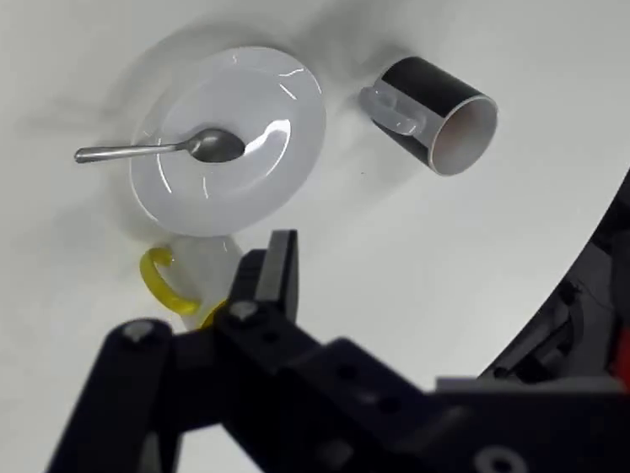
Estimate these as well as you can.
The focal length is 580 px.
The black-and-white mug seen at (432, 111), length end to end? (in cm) 12.8 cm.
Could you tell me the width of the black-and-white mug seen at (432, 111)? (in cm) 8.2 cm.
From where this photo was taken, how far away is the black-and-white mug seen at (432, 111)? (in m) 0.530 m.
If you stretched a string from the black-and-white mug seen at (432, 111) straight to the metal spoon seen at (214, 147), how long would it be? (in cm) 19.9 cm.
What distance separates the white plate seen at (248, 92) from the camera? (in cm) 49.9 cm.
